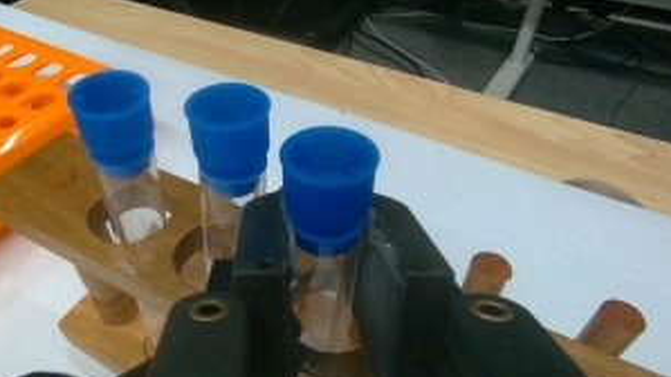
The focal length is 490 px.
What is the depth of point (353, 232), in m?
0.073
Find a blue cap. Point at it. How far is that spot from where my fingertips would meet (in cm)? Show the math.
Where the fingertips would meet: pixel (311, 238), depth ≈ 11.2 cm
Blue cap: pixel (328, 153), depth ≈ 6.9 cm
Ahead = object depth - fingertip depth = 6.9 - 11.2 = -4.3 cm
Right of the fingertips ≈ -0.1 cm
Down from the fingertips ≈ -1.4 cm
Straight-line distance = √(ahead² + right² + down²) = √((-4.3)² + (-0.1)² + (-1.4)²) = 4.5 cm
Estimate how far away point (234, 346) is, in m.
0.062
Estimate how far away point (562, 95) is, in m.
1.424
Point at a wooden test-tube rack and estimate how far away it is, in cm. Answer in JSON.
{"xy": [41, 198], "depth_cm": 13.5}
